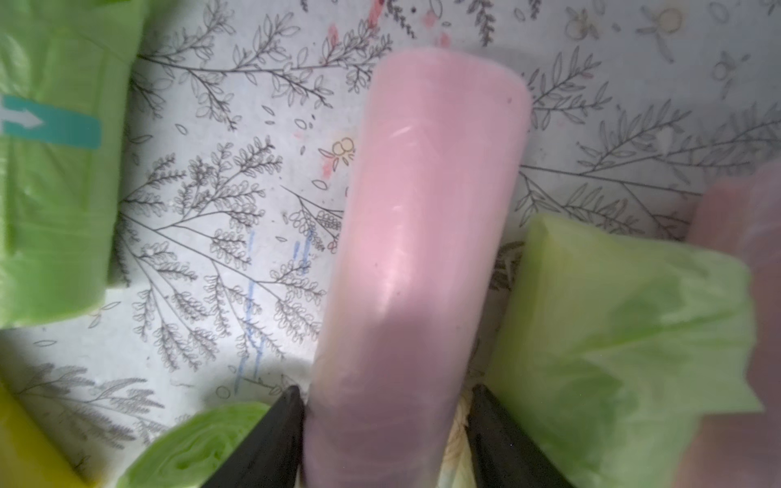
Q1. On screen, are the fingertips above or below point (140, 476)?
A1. above

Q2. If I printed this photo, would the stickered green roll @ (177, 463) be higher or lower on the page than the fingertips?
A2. lower

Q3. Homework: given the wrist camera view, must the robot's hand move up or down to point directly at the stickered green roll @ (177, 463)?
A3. down

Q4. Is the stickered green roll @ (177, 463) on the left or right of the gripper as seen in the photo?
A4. left

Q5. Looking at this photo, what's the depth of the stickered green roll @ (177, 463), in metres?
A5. 0.094 m

